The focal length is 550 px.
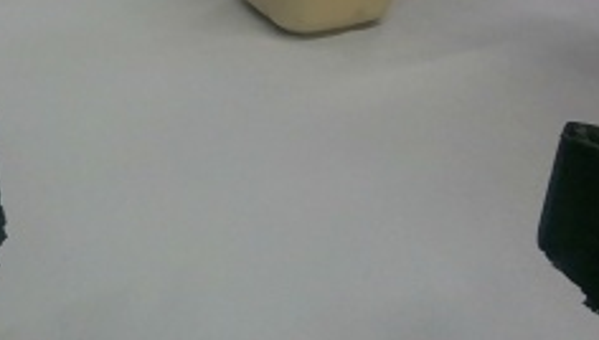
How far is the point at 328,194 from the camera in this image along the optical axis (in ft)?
0.75

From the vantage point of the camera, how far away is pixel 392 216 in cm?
22.3

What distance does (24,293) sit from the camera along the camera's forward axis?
0.565 ft

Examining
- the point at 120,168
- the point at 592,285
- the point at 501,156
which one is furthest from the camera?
the point at 501,156

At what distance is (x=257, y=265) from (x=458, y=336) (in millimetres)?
67

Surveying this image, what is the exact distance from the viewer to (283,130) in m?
0.26

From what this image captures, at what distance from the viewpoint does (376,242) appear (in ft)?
0.69

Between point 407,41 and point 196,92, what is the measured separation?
0.457 feet

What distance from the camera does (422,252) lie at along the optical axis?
0.21 m

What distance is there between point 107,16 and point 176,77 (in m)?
0.08

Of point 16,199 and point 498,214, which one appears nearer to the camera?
point 16,199

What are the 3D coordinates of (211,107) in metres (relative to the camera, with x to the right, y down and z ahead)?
(-0.043, -0.030, 0.263)

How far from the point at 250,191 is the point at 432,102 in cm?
11.8

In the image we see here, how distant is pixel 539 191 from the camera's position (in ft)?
0.81

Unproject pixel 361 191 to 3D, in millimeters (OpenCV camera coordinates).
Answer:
(24, 8, 232)

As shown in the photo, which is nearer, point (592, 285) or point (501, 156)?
point (592, 285)

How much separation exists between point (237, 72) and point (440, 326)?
163mm

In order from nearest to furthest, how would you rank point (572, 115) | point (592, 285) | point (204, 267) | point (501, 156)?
1. point (592, 285)
2. point (204, 267)
3. point (501, 156)
4. point (572, 115)

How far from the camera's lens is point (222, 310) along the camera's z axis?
0.18 meters

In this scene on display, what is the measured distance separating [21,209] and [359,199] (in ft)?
0.43

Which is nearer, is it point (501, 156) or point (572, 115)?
point (501, 156)

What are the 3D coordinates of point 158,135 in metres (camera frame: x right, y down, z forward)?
(-0.063, -0.015, 0.241)

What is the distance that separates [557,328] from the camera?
0.20m
